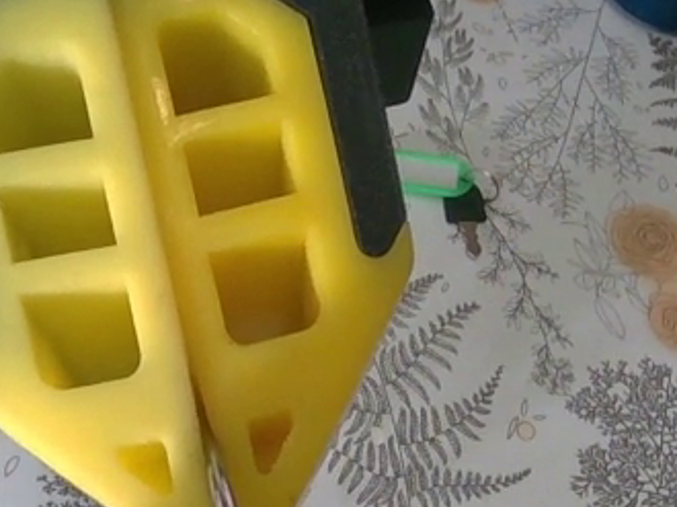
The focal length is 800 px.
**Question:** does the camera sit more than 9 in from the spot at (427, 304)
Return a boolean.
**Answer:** true

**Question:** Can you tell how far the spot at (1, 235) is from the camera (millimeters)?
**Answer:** 77

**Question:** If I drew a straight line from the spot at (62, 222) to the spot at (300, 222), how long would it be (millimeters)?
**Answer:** 25

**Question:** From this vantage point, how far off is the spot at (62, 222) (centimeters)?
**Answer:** 8.2

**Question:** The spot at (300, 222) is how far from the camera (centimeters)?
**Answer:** 8.3

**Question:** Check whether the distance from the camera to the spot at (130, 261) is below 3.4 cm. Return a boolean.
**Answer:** false

